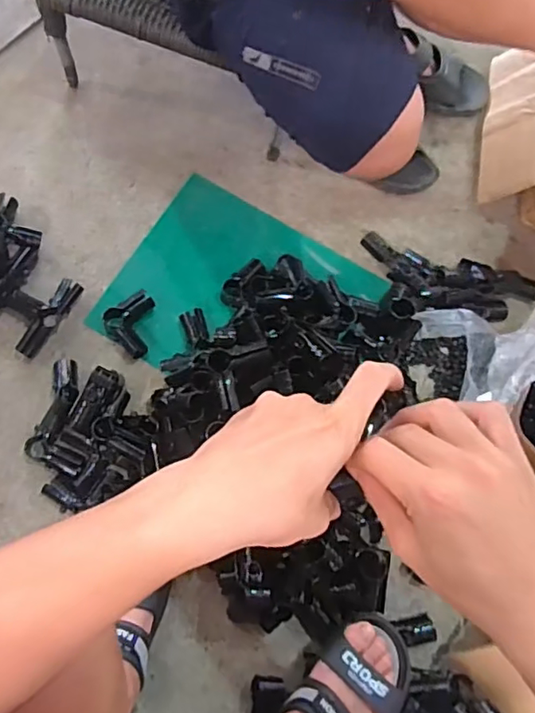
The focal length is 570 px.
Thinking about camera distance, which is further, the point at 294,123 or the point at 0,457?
the point at 0,457

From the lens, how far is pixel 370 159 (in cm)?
60.6

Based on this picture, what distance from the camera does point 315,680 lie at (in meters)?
0.677

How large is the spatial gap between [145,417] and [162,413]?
35mm

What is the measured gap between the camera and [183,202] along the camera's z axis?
91.5 centimetres

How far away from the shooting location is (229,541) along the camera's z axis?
0.290 meters

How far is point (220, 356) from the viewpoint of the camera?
0.738 metres

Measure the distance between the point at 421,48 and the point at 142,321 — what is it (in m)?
0.661

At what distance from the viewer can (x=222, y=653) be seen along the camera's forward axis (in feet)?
2.406

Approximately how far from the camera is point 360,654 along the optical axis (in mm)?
694

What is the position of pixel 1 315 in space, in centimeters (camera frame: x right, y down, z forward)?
(-40.2, -6.1, 80.3)

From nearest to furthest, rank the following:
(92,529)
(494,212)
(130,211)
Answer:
(92,529), (130,211), (494,212)

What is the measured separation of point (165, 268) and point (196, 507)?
2.072ft

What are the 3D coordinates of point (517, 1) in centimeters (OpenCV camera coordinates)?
(24.8, -36.3, 62.4)

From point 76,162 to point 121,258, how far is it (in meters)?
0.194

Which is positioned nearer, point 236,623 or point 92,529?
point 92,529

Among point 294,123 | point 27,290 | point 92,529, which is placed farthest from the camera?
point 27,290

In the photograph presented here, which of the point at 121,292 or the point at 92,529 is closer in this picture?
the point at 92,529

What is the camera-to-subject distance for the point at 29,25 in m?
0.976

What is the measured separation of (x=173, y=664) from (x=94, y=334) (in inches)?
18.05

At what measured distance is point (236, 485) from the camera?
0.989ft

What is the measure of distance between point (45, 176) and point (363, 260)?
535mm

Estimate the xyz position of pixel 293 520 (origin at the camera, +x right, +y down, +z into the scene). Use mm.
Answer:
(11, 88, 310)
